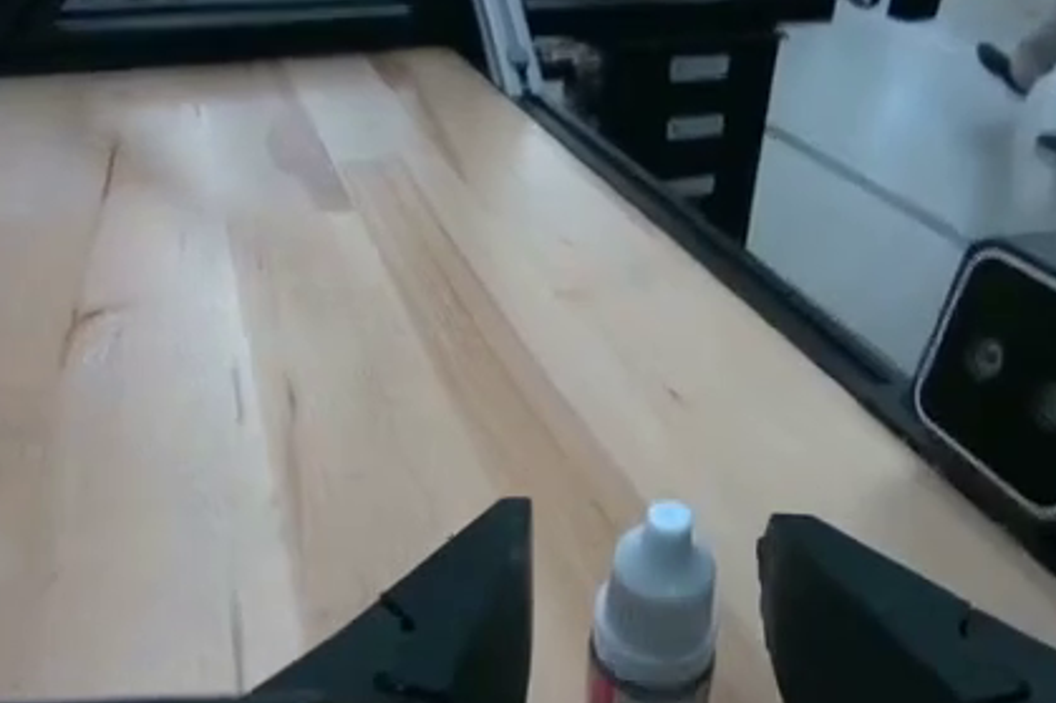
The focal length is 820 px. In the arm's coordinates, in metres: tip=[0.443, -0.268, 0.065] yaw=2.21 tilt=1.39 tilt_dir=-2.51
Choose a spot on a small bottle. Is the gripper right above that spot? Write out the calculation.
Small bottle: at (656, 593)
Going straight down, the gripper lands at: (657, 538)
Offset right in the image ≈ 0.000 m
Offset up in the image ≈ -0.007 m
Image right, in the arm's axes = (cos(yaw), sin(yaw)) = (cos(2.21), sin(2.21)) = (-0.597, 0.803)
Image up, in the arm's axes = (-sin(yaw), cos(yaw)) = (-0.803, -0.597)
Move = offset right × image right + offset up × image up = 0.000 × (-0.597, 0.803) + (-0.007) × (-0.803, -0.597) = (0.006, 0.004) m
New position = tip + move = (0.443, -0.268) + (0.006, 0.004) = (0.449, -0.264) m
Length of the move = √(0.006² + 0.004²) = 0.007 m
Lined up (within 0.02 m)? 0.007 < 0.02, so yes
